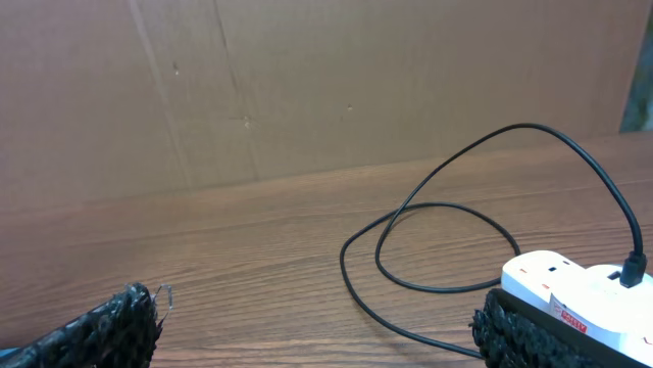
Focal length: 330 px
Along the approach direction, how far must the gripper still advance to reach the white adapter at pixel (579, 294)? ~0.116 meters
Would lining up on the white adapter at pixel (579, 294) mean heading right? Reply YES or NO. YES
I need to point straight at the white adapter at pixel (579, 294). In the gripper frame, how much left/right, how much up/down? right: 0.188 meters, then down: 0.105 meters
